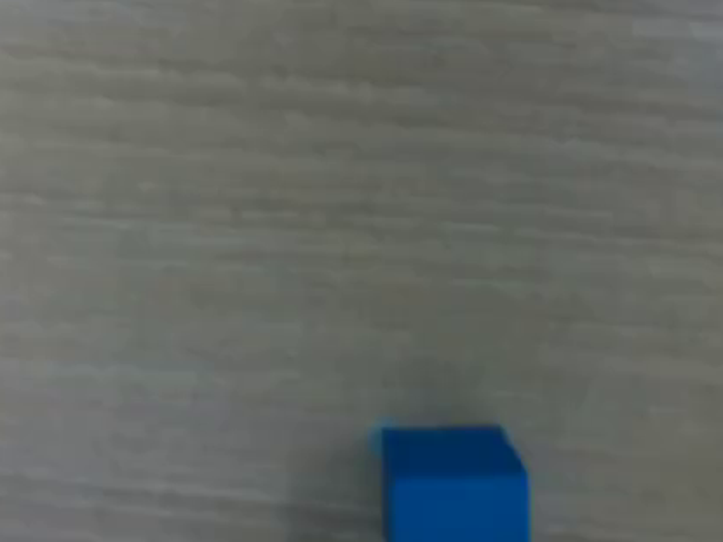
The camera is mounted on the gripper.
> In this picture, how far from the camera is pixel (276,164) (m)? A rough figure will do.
about 0.21 m
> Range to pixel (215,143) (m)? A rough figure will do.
about 0.21 m
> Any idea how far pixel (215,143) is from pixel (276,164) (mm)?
about 13 mm
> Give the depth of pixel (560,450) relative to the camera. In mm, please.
about 223 mm
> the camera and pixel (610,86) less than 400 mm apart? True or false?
true
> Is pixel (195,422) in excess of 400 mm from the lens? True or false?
false
